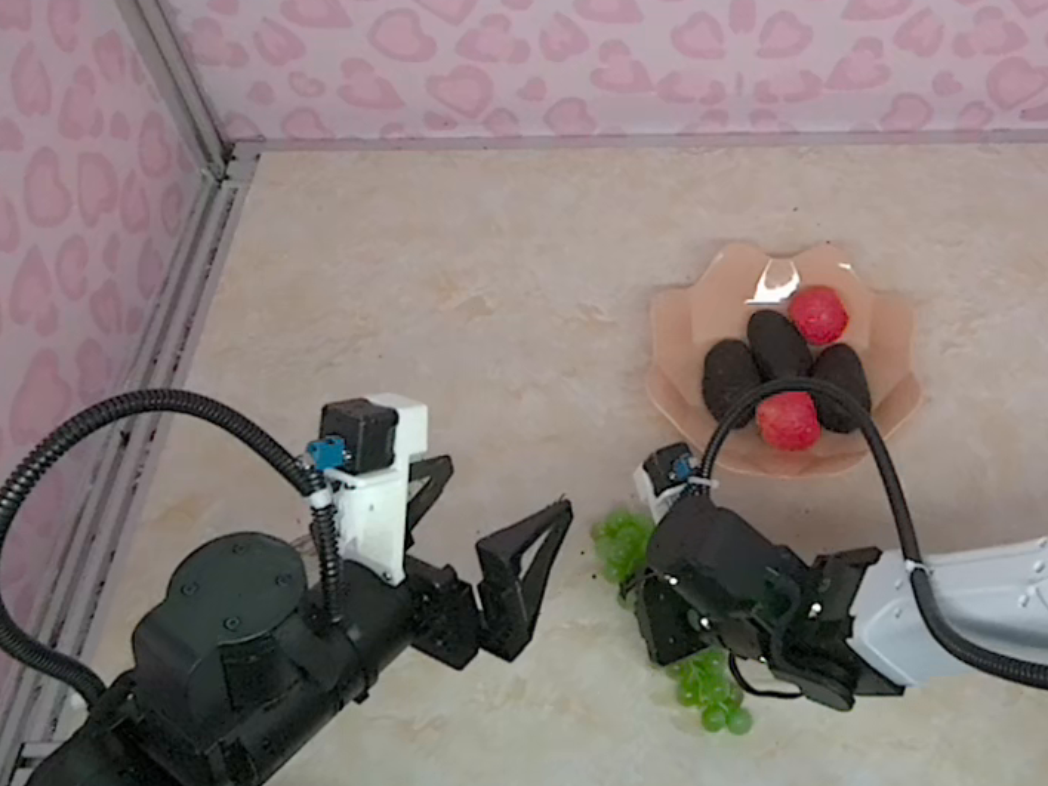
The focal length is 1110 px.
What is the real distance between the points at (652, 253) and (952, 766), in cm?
54.0
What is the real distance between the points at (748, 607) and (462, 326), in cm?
49.0
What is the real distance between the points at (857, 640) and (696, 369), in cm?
40.3
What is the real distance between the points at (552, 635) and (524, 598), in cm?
30.5
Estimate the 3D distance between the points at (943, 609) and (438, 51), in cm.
80.8
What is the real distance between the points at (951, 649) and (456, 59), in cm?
81.3
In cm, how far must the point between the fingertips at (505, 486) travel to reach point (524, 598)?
7.9
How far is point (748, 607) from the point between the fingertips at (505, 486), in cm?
17.0
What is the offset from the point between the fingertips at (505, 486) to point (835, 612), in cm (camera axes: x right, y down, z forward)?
19.8, 7.5, -0.2
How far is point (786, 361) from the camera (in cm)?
99.5
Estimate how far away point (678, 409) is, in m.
0.98
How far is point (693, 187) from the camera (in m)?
1.20
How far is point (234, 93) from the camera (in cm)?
121.5
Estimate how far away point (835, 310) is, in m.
1.01
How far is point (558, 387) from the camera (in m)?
1.04
